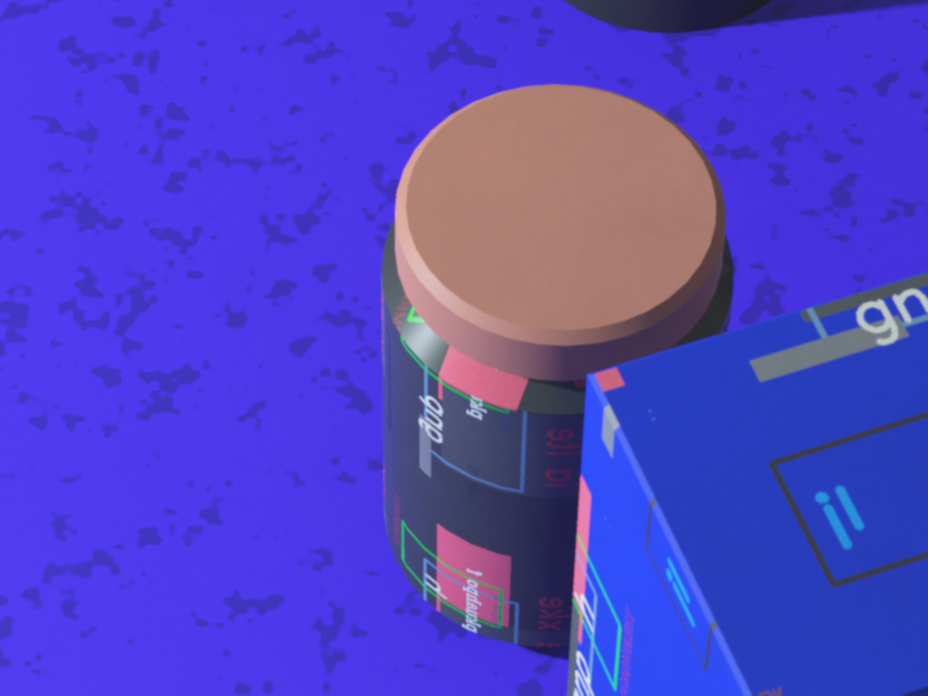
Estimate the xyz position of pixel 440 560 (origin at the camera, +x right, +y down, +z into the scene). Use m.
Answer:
(-0.005, 0.042, 0.757)

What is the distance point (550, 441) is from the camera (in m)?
0.709

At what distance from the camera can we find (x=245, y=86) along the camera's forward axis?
0.862 meters

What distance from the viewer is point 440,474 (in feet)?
2.404

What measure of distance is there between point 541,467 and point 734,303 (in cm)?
12.4

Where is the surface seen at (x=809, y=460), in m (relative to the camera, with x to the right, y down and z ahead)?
(0.051, 0.017, 0.560)

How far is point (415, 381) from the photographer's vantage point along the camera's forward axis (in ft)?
2.353

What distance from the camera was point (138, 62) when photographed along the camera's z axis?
0.865m

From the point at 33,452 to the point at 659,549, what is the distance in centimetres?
27.1

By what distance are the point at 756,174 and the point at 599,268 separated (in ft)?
0.520

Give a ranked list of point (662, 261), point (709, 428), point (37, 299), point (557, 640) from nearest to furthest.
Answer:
point (709, 428), point (662, 261), point (557, 640), point (37, 299)

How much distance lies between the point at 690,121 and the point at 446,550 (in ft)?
0.488

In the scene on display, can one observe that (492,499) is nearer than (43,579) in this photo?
Yes

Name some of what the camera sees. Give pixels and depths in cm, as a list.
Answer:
- jar [515,325]: 68.9 cm

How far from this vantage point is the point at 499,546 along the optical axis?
741 millimetres

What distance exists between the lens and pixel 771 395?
56.7cm

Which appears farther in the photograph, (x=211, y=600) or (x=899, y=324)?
(x=211, y=600)

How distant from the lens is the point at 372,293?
828mm
